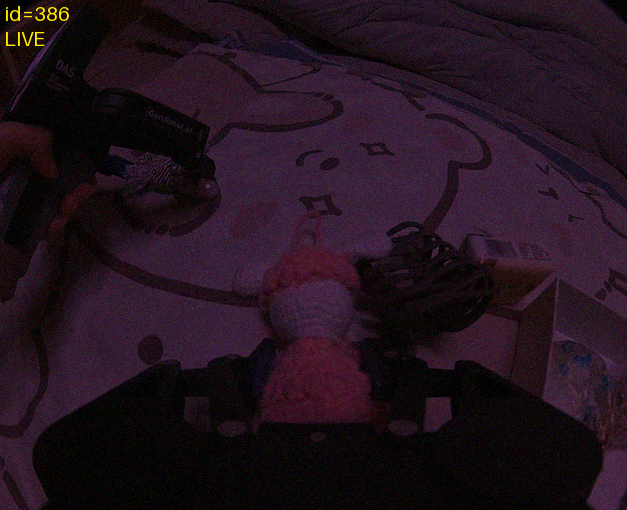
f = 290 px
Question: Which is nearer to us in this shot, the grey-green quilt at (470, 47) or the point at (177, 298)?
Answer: point at (177, 298)

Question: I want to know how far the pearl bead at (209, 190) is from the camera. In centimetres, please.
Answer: 23.4

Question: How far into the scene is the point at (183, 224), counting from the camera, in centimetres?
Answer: 22.2

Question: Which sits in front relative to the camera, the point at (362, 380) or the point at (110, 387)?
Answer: point at (362, 380)

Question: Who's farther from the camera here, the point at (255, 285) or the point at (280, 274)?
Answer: point at (255, 285)

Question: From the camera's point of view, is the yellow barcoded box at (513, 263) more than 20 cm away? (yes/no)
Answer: No

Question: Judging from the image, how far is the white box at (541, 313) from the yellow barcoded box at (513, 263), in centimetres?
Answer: 4.1

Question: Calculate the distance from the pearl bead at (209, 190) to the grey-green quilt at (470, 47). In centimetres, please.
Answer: 53.8

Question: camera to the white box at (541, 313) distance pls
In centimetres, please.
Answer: 15.1

